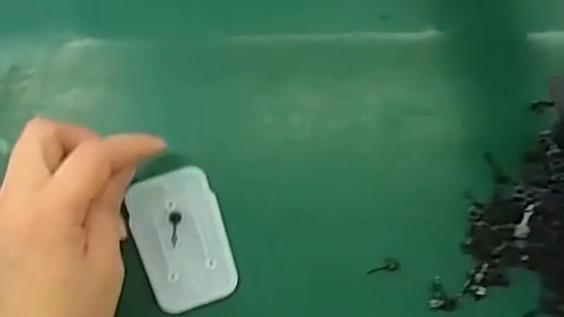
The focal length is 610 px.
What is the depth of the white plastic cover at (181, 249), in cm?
32.0
